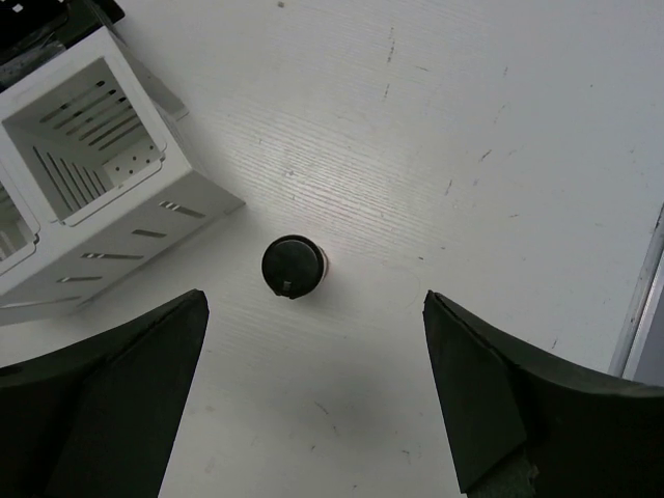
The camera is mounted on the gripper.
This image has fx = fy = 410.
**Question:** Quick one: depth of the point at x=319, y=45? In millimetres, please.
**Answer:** Approx. 372 mm

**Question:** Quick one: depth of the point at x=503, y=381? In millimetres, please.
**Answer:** Approx. 82 mm

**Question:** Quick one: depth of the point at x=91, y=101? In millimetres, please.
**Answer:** Approx. 269 mm

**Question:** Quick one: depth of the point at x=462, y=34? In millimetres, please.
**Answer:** Approx. 370 mm

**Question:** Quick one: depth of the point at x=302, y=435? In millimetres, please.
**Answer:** Approx. 368 mm

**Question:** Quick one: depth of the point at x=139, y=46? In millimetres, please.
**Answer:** Approx. 376 mm

